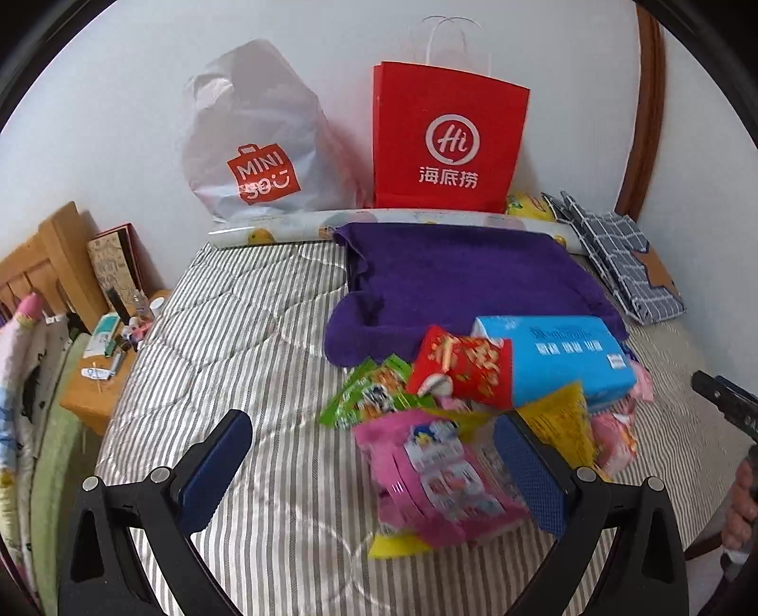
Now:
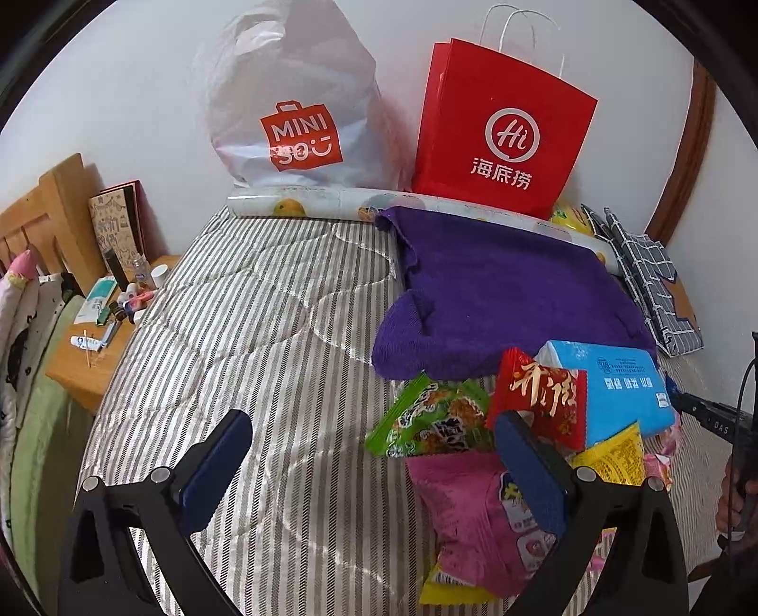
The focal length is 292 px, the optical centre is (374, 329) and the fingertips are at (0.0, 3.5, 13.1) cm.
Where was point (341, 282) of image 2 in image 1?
[304, 294]
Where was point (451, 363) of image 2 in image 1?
[390, 347]
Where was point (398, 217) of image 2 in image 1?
[351, 232]
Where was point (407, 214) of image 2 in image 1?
[359, 228]
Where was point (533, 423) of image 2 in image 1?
[452, 386]
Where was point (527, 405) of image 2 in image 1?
[441, 371]
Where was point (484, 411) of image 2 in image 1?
[405, 378]
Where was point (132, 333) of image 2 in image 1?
[137, 352]
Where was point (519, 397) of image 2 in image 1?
[435, 365]
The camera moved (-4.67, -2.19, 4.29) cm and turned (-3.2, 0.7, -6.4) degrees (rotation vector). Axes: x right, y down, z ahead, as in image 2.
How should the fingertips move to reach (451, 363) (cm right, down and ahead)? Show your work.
Same point in image 1: (390, 347)
Lens distortion: small
Without the rotation = (390, 347) rotated by (3.2, -0.7, 6.4) degrees = (385, 332)
Disparity in x = 385 − 451 = -66 px
Pixels from centre = 385 − 374 = 11 px
Depth = (focal length × move right − pixels from centre × move ahead) ÷ disparity = (292 × (-4.67) − 11 × 4.29) ÷ (-66) = (-1363.64 − 47.19) ÷ (-66) = -1410.83 ÷ (-66) = 21.4 cm
Right of the camera ≈ 5.9 cm
Down from the camera ≈ 2.6 cm
Offset = (right, down, depth) − fingertips = (5.9, 2.6, 21.4) − (0.0, 3.5, 13.1) = (5.9, -0.9, 8.3) cm
If I closed now, would that point be between the fingertips? no
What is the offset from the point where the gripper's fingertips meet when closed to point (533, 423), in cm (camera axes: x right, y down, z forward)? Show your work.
Same point in image 1: (452, 386)
Lens distortion: too large to triangulate
Depth by eye ≈ 14.2 cm
Right of the camera ≈ 9.1 cm
Down from the camera ≈ 5.3 cm
Offset = (right, down, depth) − fingertips = (9.1, 5.3, 14.2) − (0.0, 3.5, 13.1) = (9.1, 1.8, 1.1) cm
If I closed now, would that point be between the fingertips? no
